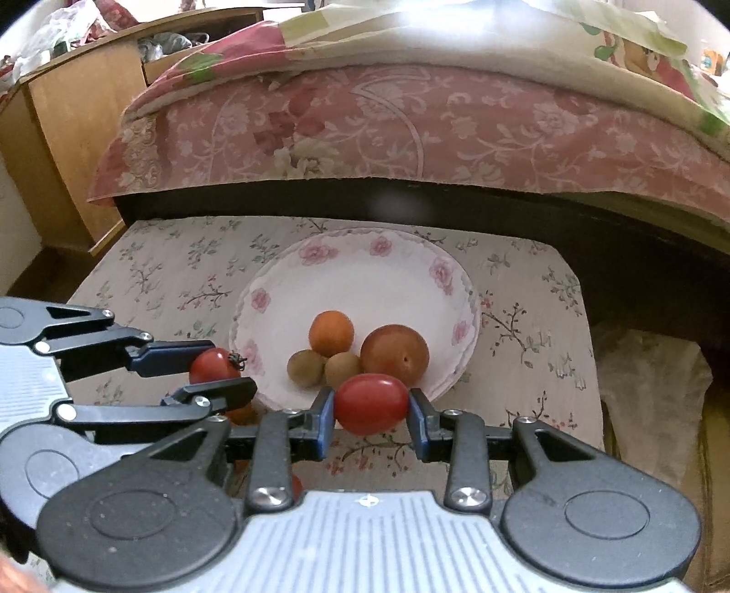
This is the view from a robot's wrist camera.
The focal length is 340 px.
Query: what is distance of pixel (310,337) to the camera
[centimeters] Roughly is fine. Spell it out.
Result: twenty-four centimetres
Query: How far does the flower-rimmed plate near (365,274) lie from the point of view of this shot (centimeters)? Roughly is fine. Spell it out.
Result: twenty-nine centimetres
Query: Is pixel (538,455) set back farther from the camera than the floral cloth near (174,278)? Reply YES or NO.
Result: NO
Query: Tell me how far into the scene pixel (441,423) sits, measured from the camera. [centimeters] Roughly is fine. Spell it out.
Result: ten centimetres
